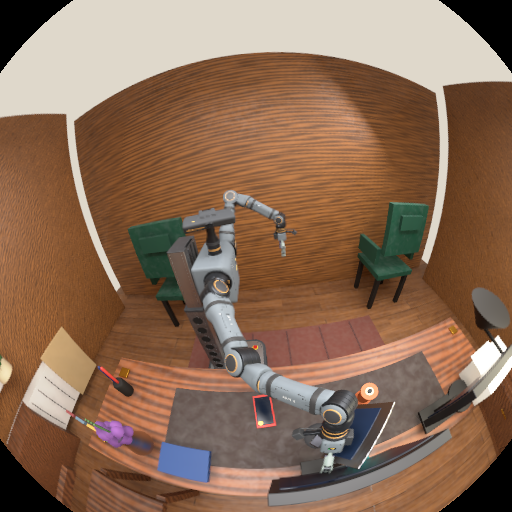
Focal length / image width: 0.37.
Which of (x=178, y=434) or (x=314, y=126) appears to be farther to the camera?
(x=314, y=126)

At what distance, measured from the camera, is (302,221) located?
2054 mm

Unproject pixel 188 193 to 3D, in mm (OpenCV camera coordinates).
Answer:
(-726, -672, 1877)

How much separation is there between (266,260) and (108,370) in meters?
2.336

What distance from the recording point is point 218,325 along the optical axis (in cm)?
59.5

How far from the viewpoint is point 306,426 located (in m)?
0.498

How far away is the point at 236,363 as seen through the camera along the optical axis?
475 mm

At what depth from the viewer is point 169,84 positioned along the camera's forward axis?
1.249m

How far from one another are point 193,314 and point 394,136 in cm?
267.3

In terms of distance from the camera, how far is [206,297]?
2.199ft

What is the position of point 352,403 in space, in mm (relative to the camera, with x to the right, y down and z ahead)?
(193, 295, 264)

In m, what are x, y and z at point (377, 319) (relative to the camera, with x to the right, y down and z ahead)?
(1.375, 0.719, 1.758)

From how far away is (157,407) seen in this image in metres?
0.583

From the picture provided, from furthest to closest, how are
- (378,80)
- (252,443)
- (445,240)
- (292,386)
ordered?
(445,240) > (378,80) > (252,443) > (292,386)

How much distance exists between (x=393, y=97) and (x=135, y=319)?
4337mm

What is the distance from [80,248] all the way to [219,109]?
219.6cm

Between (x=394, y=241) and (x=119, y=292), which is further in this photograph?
(x=119, y=292)

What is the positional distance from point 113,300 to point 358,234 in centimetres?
340.4

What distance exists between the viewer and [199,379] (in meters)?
0.735

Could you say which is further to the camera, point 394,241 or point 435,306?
point 435,306

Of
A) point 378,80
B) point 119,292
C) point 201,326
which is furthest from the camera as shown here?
point 119,292

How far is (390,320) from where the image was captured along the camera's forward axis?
66.78 inches

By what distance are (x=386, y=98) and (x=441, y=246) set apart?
6.649ft
